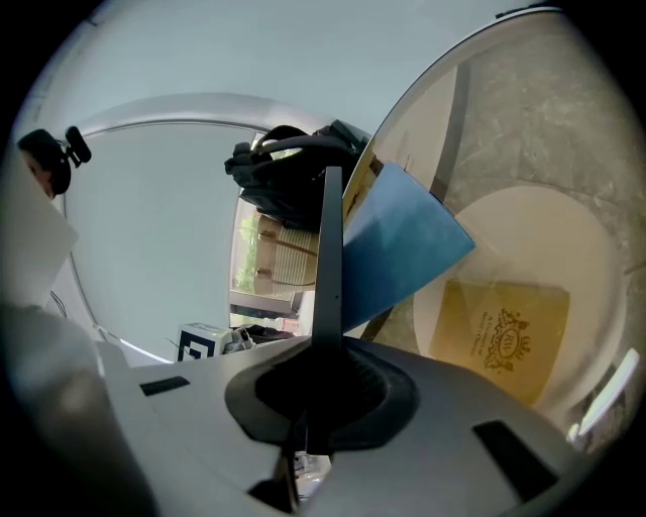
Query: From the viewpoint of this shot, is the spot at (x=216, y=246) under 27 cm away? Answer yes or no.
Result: No
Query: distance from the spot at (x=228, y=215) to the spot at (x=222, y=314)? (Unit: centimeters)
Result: 58.2 cm
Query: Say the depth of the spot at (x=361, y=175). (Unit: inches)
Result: 11.9 in
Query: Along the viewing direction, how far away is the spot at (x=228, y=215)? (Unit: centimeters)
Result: 60.1 cm
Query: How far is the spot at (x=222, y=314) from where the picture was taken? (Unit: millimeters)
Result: 780 mm
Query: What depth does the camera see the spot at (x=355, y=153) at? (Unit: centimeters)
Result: 33.9 cm
